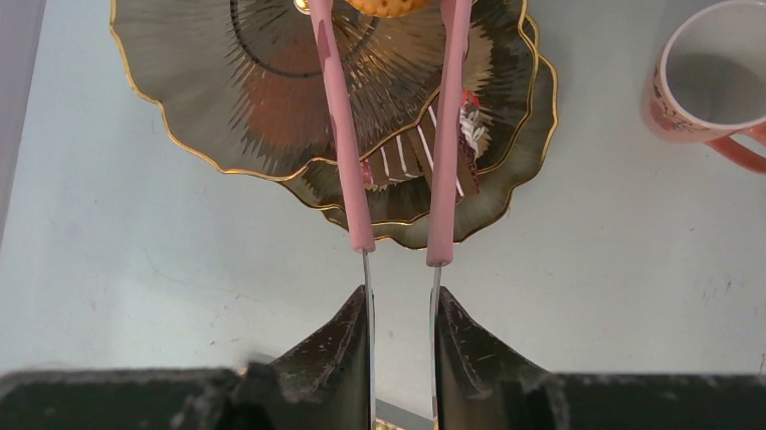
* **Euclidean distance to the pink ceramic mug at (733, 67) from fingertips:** 32.6 cm
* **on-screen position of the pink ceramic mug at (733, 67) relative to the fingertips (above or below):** above
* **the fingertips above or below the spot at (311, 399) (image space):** above
